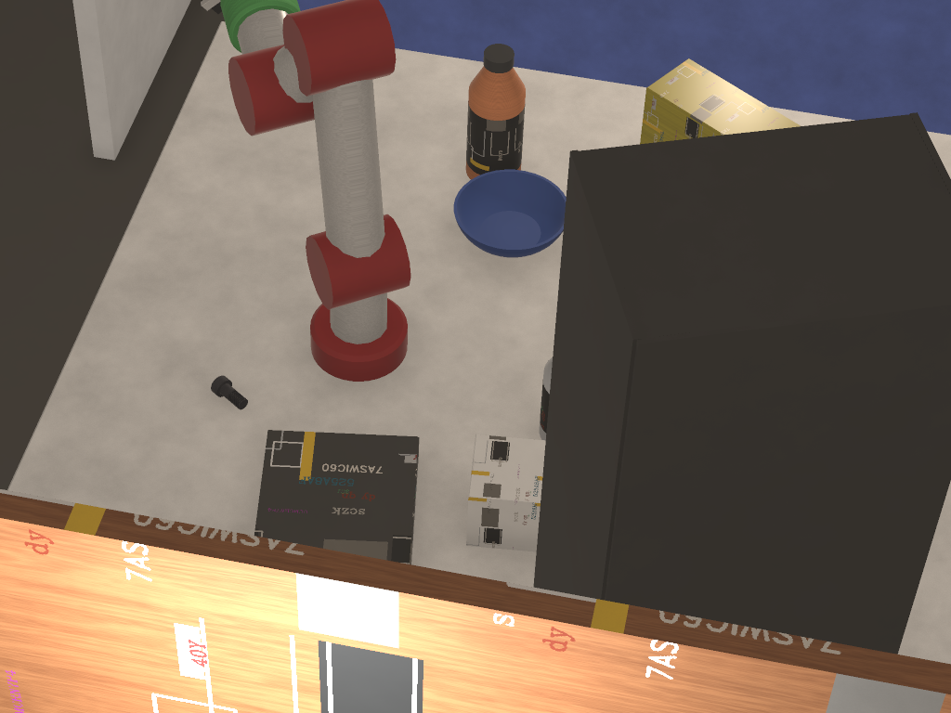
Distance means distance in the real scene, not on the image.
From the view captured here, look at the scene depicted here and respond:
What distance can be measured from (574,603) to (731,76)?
145.0cm

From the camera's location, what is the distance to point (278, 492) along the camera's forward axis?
189.5 centimetres

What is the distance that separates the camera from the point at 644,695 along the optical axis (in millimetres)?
1217

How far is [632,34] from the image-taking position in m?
2.526

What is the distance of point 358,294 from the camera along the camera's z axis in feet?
6.357

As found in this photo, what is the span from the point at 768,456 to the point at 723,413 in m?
0.062

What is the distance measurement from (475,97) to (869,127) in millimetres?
722

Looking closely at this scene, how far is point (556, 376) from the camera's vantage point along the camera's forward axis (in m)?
1.583

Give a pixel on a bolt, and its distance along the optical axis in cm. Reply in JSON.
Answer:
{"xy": [228, 392], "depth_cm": 198.2}

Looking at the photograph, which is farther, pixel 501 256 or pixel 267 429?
pixel 501 256

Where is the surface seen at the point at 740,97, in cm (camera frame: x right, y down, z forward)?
(26.6, -25.9, 215.5)

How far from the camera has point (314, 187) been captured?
219.3cm

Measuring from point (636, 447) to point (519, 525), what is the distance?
475 mm

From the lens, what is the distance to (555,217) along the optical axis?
7.049 ft

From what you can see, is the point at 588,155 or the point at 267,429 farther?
the point at 267,429

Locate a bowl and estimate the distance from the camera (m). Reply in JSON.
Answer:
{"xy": [511, 213], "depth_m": 2.170}

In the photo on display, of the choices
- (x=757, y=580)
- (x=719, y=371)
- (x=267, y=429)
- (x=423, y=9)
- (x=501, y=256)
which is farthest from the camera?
(x=423, y=9)

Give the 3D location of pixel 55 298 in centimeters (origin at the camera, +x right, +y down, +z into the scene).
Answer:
(-63.4, -8.8, 324.4)

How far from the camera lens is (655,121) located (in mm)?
2180
